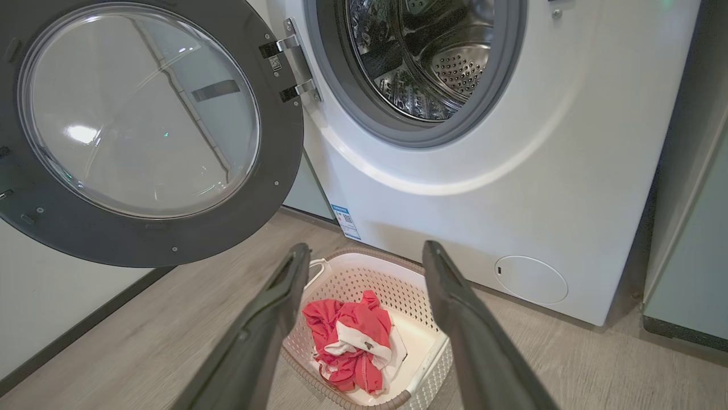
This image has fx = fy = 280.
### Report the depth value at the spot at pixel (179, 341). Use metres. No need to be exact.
0.68

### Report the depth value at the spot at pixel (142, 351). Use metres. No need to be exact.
0.68

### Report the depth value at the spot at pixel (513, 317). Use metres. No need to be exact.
0.51

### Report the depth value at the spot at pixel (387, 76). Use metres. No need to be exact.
0.60

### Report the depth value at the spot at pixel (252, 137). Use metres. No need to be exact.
0.48

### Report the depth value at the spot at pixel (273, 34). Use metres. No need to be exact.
0.47

